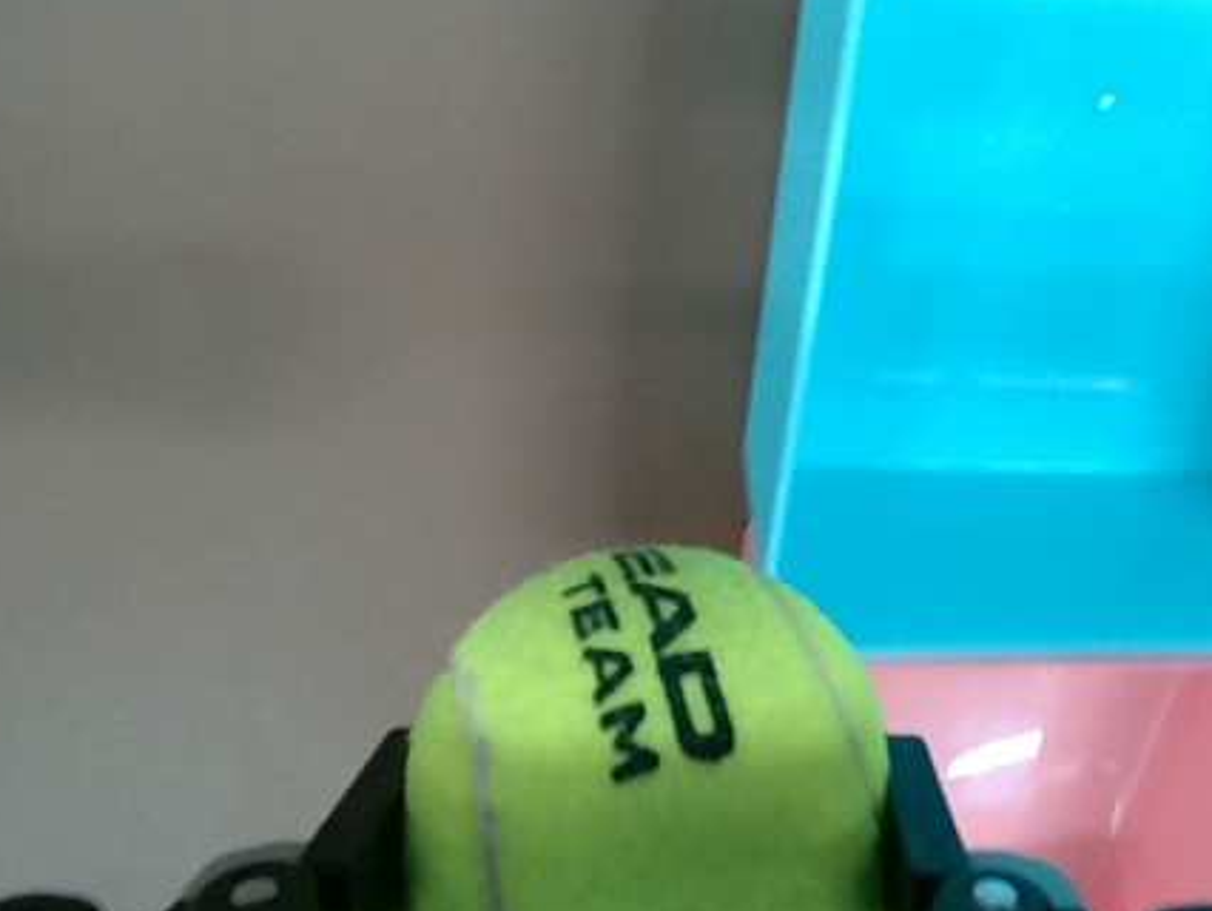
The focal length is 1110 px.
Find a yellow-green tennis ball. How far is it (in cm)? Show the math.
Position in the image: (650, 755)
Edges: (408, 804), (880, 804)
Size in the image = 880 - 408 = 472 px
True size ~ 6.0 cm
Depth = focal length * true size / size in the image = 1110 * 6.0 / 472 = 14.1 cm
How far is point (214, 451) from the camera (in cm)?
40.2
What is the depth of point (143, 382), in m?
0.386
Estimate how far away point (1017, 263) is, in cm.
41.1
